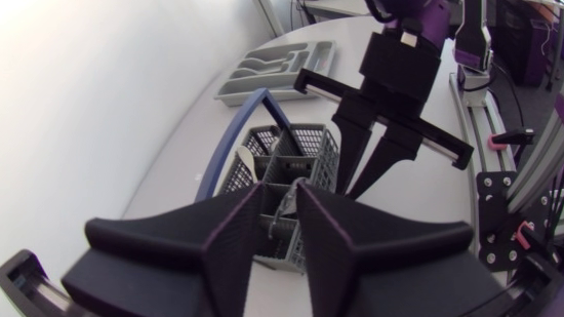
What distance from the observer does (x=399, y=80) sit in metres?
0.105

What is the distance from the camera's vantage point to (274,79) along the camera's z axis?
2.213 feet

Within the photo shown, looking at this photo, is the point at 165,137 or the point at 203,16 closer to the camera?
the point at 165,137

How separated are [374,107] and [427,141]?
4.8cm

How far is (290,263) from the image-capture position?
0.275 metres

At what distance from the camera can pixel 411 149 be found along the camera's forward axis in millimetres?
149

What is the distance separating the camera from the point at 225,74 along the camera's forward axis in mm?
938

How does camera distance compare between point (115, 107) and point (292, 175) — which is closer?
point (292, 175)

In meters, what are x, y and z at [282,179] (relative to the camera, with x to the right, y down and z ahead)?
(0.001, 0.034, 0.385)

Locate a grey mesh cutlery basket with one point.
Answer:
[305,152]

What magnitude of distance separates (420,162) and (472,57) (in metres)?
0.231

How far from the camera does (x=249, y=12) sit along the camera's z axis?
115.6 cm

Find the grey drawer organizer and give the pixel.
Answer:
(264, 70)

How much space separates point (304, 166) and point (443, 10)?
291mm

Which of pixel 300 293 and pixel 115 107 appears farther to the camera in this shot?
pixel 115 107

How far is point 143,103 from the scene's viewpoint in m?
0.685

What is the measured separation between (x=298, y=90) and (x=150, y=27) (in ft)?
2.626

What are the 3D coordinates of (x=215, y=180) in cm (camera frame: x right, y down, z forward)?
(-7.2, 2.4, 24.7)

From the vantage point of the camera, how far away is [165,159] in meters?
0.712
